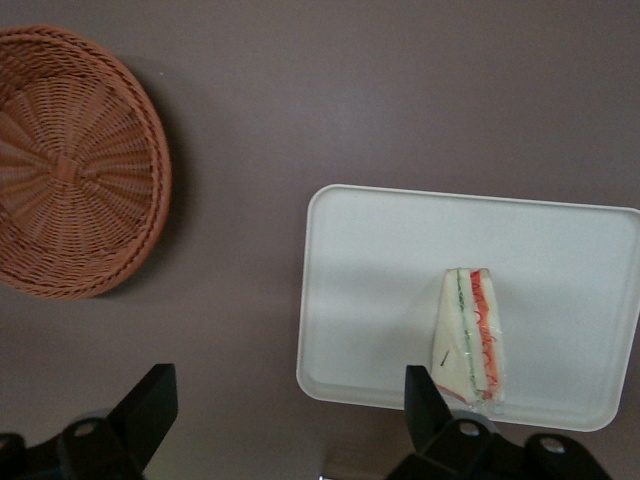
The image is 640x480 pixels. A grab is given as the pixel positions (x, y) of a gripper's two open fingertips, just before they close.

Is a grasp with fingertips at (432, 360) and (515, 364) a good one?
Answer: Yes

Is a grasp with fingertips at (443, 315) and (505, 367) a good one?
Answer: No

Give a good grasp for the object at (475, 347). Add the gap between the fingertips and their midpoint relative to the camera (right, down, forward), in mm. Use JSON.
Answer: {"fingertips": [[431, 345], [516, 346]], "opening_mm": 88, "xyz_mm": [160, 107, 410]}

